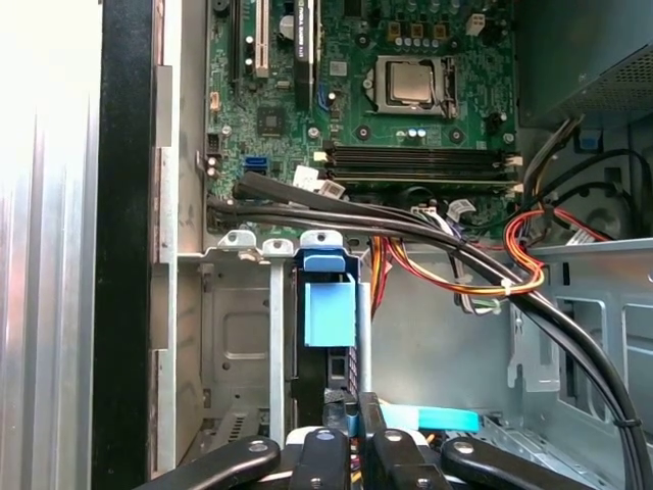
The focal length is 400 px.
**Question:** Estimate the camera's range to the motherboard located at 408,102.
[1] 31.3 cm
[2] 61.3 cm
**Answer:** [1] 31.3 cm

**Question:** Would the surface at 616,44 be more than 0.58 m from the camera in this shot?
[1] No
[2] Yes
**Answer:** [1] No

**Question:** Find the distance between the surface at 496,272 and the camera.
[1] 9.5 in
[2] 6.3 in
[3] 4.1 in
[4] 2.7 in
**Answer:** [1] 9.5 in

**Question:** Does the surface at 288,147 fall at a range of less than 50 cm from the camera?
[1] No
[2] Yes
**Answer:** [2] Yes

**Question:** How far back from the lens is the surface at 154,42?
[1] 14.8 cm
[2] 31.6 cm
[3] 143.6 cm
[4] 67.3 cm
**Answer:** [1] 14.8 cm

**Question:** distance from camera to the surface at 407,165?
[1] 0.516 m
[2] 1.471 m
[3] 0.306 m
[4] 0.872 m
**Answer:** [3] 0.306 m

